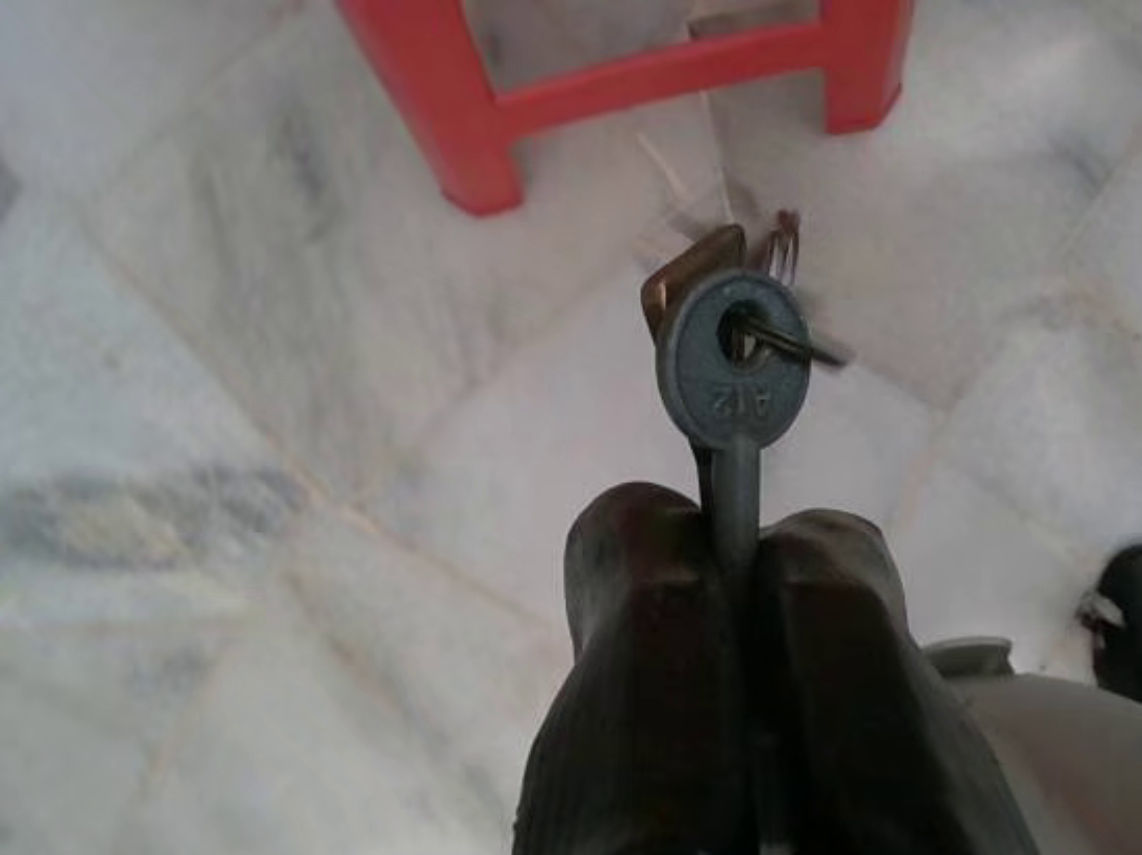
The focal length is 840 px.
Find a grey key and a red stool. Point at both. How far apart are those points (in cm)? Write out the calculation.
Grey key: pixel (733, 390), depth ≈ 8.2 cm
Red stool: pixel (419, 46), depth ≈ 42.5 cm
Difference across the image ≈ 25.8 cm
Depth difference = 42.5 - 8.2 = 34.3 cm
Total distance = √(difference across the image² + depth difference²) = √(25.8² + 34.3²) = 42.9 cm
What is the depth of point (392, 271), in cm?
64.6
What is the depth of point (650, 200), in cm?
62.5
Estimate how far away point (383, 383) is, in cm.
65.0
